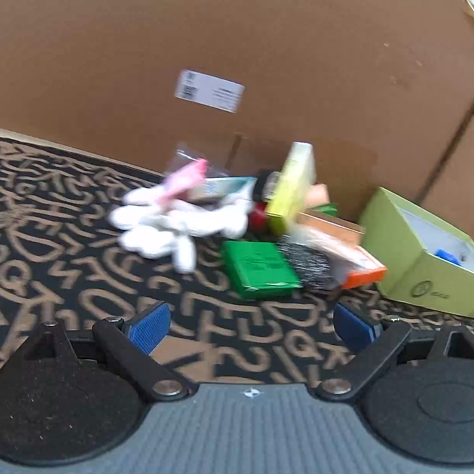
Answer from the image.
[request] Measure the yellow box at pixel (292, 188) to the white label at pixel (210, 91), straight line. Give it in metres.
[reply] 0.162 m
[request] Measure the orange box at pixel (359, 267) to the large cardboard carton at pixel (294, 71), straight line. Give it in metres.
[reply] 0.251 m
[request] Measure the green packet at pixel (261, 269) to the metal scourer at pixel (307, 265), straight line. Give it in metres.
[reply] 0.051 m
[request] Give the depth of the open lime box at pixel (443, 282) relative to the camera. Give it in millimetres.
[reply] 320 mm
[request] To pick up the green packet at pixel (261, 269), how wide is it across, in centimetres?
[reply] 6.4 cm
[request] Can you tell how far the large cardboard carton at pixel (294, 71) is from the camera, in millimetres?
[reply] 317 mm
